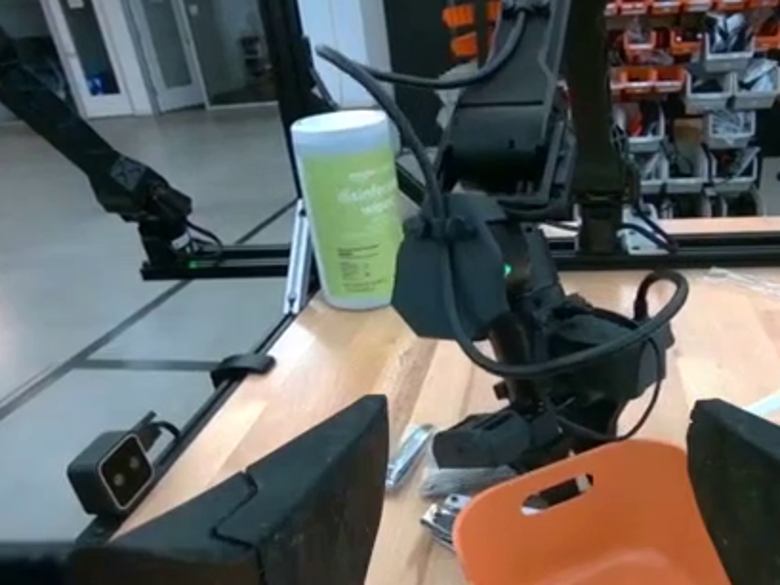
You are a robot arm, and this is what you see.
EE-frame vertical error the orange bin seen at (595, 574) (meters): down: 0.22
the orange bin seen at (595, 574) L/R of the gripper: right
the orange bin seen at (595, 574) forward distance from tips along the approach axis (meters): 0.19
